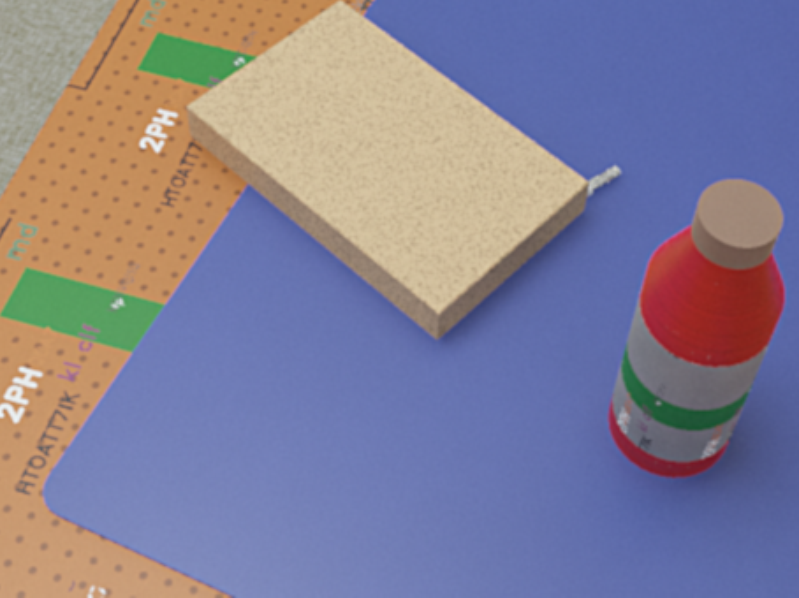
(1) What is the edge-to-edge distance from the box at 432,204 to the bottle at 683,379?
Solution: ~7 cm
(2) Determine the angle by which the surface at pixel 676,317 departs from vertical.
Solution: ~23 degrees
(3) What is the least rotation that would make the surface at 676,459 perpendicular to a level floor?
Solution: ~1 degree
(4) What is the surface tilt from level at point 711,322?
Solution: ~66 degrees
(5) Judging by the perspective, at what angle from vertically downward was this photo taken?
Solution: ~33 degrees
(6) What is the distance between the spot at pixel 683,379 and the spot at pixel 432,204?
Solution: ~16 cm
